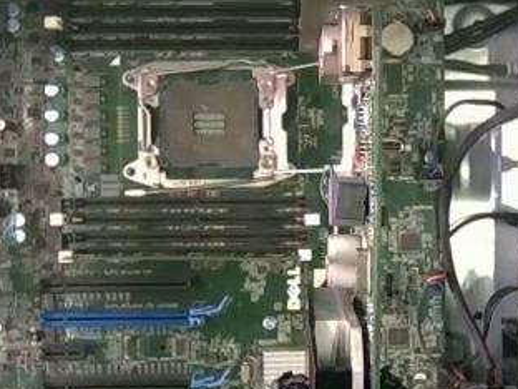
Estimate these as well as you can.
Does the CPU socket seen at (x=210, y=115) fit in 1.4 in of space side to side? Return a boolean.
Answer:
false
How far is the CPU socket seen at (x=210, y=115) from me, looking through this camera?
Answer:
0.393 m.
